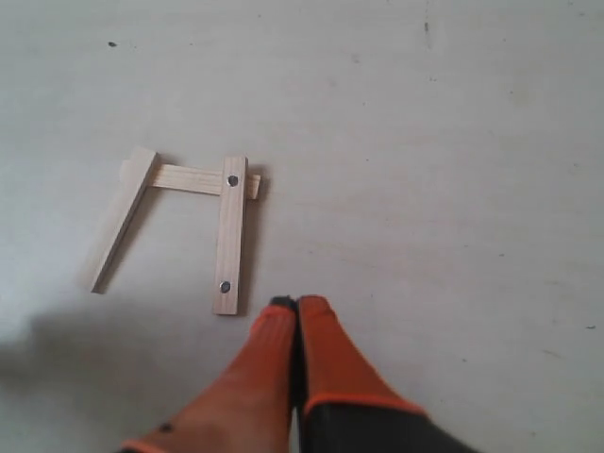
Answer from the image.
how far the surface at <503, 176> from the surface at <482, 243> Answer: 4.9 cm
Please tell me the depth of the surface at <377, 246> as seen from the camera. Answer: 31.6 cm
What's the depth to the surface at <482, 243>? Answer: 30.5 cm
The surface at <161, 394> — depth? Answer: 30.8 cm
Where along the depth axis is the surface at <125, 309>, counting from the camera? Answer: 33.1 cm
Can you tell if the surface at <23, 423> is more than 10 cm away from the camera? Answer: yes
